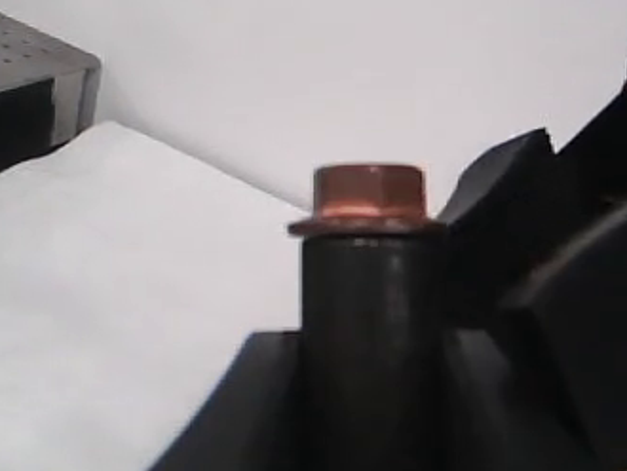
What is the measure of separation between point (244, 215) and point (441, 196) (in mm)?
161

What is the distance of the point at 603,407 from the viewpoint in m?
0.12

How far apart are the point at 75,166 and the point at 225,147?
12.3 cm

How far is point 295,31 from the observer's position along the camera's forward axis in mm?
723

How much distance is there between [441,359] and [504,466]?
0.081 ft

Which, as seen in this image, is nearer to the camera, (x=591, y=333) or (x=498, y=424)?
(x=498, y=424)

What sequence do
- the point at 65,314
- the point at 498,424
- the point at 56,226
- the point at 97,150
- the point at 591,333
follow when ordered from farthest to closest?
the point at 97,150, the point at 56,226, the point at 65,314, the point at 591,333, the point at 498,424

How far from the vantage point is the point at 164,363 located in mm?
593

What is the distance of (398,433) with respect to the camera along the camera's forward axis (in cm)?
11.0

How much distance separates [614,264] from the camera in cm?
12.2

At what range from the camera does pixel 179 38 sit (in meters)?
0.78

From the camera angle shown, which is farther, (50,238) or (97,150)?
(97,150)

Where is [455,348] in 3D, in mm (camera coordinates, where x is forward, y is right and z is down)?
(110, 16, 13)

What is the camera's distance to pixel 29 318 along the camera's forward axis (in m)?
0.60

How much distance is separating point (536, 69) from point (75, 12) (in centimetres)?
40.8

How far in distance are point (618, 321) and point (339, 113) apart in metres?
0.62

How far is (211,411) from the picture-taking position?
9.6cm

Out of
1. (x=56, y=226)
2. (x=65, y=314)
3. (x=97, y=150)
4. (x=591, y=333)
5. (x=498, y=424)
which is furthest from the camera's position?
(x=97, y=150)

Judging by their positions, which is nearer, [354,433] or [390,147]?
[354,433]

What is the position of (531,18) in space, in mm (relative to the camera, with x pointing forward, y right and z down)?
(635, 151, -151)

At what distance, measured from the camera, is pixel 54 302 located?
61.5cm

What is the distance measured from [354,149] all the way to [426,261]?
2.077 ft

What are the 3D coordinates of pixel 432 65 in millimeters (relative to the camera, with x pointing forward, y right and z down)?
(683, 88, -126)
